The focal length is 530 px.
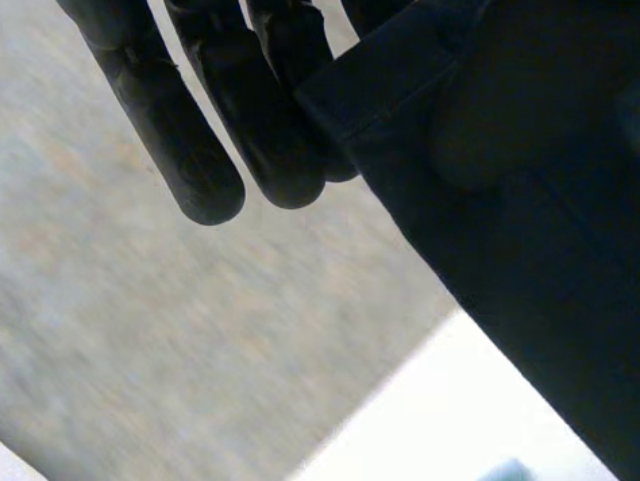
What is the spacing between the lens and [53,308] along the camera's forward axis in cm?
60.6

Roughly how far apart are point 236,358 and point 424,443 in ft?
0.796

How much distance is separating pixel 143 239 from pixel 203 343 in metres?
0.138

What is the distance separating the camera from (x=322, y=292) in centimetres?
63.9

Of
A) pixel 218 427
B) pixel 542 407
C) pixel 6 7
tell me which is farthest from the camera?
pixel 218 427

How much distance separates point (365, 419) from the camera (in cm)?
63.4

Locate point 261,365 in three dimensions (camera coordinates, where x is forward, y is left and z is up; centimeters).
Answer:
(64.2, 6.9, -14.8)

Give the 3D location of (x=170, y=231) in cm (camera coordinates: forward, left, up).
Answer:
(60.9, 16.8, 1.1)

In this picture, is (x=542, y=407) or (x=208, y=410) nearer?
(x=542, y=407)

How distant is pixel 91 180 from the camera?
0.592 meters

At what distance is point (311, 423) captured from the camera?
0.659 m

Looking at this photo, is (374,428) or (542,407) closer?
(542,407)

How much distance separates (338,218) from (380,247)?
6.3cm

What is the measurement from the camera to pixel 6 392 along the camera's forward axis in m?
0.612

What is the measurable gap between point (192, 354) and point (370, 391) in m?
0.219

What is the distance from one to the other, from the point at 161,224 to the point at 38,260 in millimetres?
136

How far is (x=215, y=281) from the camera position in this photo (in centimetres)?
62.2

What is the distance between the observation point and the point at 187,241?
0.612 meters

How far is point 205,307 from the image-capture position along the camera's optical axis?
62.5cm

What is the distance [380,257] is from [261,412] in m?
0.234

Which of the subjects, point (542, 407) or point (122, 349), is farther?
point (122, 349)

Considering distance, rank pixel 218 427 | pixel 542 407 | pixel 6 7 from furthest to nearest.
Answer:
pixel 218 427 > pixel 6 7 > pixel 542 407

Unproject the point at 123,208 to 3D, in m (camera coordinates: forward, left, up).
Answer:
(0.600, 0.218, 0.036)
